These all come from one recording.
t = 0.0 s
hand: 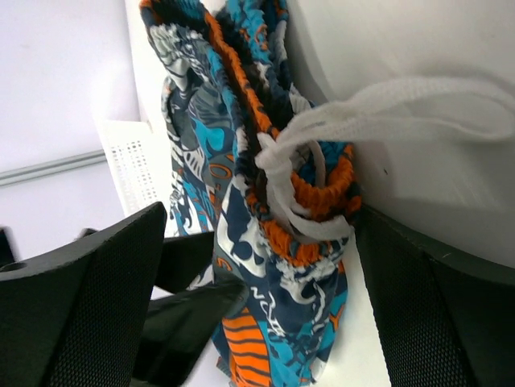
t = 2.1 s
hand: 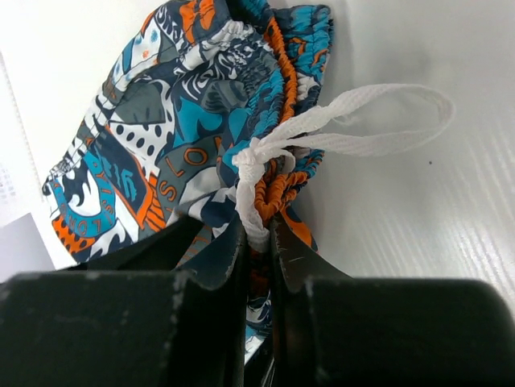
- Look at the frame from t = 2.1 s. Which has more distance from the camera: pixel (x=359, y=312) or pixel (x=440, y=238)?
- Pixel (x=440, y=238)
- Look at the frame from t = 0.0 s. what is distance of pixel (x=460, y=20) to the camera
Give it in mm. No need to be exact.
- 95 mm
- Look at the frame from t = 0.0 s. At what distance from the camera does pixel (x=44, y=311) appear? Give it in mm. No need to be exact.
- 70 mm
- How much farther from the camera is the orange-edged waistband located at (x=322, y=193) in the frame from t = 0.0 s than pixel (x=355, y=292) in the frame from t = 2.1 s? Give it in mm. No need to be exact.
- 79 mm
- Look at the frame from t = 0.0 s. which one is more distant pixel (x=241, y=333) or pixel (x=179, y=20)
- Pixel (x=241, y=333)
